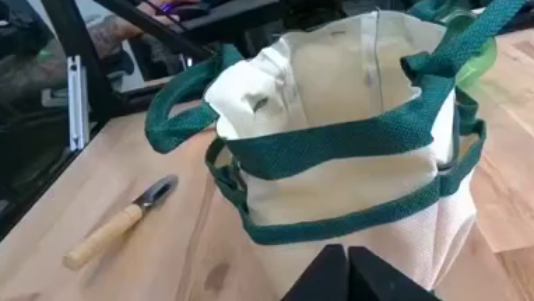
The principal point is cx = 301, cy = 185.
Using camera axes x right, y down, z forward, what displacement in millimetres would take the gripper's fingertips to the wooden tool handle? -182, 13, 318
